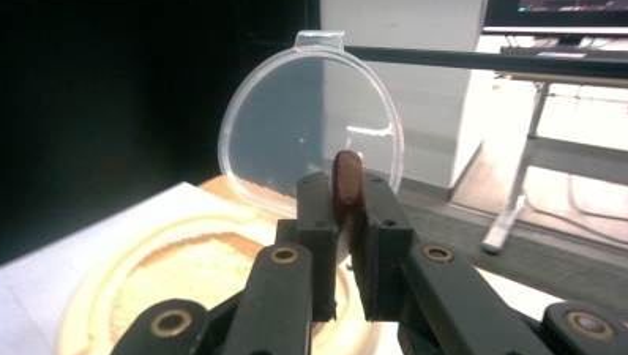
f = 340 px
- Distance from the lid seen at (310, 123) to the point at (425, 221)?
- Best guess: 1560 millimeters.
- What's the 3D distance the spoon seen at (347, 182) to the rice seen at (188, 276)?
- 196 millimeters or so.
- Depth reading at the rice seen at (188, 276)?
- Roughly 246 millimeters.
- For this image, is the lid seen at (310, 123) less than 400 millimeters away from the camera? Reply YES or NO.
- YES.
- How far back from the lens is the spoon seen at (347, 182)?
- Maybe 92 millimeters.
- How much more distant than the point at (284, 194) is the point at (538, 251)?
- Approximately 1189 millimeters.
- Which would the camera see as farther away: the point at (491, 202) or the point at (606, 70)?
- That's the point at (491, 202).
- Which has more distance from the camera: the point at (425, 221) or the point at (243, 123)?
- The point at (425, 221) is deeper.
